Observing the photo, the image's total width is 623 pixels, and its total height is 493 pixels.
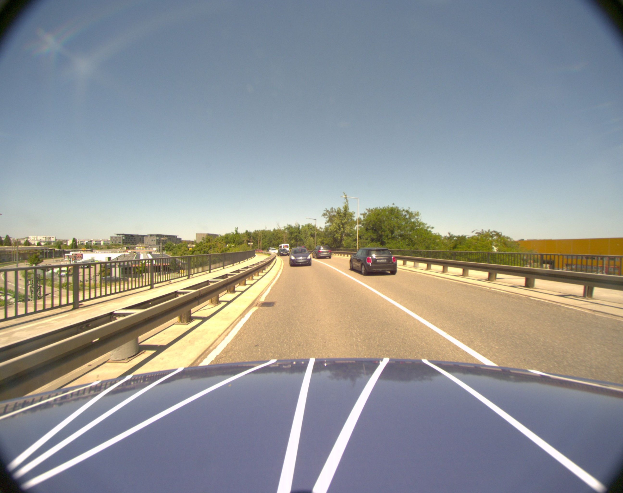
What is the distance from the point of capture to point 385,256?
1124 centimetres

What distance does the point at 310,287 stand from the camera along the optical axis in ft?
29.0

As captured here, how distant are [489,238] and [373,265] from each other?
36767mm

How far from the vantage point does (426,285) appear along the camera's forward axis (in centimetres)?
866

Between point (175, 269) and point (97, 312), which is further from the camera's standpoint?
point (175, 269)

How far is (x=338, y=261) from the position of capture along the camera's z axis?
844 inches

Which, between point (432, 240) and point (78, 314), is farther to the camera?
point (432, 240)

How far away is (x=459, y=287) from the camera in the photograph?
8.02 meters

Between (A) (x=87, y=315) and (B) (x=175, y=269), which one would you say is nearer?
(A) (x=87, y=315)

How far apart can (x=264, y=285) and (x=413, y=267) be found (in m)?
9.80

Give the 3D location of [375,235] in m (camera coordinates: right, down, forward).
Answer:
(9.92, -2.19, 34.54)

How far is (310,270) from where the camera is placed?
48.2ft

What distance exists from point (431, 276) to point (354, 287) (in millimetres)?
4522

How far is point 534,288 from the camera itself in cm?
661

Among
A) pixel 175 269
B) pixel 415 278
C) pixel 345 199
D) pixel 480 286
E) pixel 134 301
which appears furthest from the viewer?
pixel 345 199

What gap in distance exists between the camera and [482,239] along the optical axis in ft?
116

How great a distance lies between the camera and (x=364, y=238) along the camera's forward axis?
32727 mm

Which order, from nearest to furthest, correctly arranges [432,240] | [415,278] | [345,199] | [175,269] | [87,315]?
[87,315] → [175,269] → [415,278] → [432,240] → [345,199]

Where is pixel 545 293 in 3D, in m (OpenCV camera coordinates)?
(6.99, 1.34, 6.59)

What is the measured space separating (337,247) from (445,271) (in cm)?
3128

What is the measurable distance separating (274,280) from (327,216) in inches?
1592

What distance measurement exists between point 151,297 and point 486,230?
49.6 m

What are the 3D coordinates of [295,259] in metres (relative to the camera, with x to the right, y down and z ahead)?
(-1.31, 0.83, 16.83)
